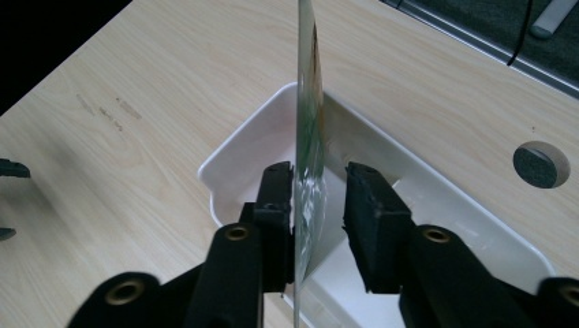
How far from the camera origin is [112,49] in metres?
0.417

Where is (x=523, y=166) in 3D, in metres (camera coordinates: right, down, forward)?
(0.237, 0.002, 0.297)

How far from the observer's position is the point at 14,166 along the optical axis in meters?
0.302

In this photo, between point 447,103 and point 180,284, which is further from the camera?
point 447,103

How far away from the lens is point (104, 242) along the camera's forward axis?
1.072 feet

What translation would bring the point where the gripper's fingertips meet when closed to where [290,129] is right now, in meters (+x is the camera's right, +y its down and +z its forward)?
(-0.008, -0.042, 0.188)

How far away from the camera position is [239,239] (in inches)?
2.73

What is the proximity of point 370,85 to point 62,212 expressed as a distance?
39.1 centimetres

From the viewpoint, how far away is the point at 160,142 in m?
0.357

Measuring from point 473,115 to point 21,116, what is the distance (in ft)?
1.866

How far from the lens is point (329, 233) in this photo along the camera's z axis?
0.296 meters

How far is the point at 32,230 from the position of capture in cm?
34.5

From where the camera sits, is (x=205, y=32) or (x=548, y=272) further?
(x=205, y=32)

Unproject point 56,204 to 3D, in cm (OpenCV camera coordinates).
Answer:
(-27.7, 4.8, 35.1)

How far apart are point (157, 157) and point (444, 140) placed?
12.69 inches

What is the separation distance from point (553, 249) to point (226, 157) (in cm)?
30.5

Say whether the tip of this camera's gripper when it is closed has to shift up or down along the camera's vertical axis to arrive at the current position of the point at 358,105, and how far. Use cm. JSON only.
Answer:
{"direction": "up", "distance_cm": 7.2}

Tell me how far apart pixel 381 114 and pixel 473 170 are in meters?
0.108

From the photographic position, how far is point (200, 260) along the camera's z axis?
1.002 ft

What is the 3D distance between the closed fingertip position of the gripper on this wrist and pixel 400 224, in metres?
0.044

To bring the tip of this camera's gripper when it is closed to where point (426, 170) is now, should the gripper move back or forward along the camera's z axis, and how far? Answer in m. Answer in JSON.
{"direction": "forward", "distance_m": 0.102}

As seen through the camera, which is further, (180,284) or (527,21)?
(527,21)

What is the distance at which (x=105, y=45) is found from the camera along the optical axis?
42.1 centimetres

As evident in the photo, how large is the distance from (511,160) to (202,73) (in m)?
0.364

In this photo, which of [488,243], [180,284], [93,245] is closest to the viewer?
[180,284]

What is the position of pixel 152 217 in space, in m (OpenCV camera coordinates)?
(-0.152, 0.060, 0.328)

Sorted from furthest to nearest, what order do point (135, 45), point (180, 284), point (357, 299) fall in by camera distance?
point (135, 45) → point (357, 299) → point (180, 284)
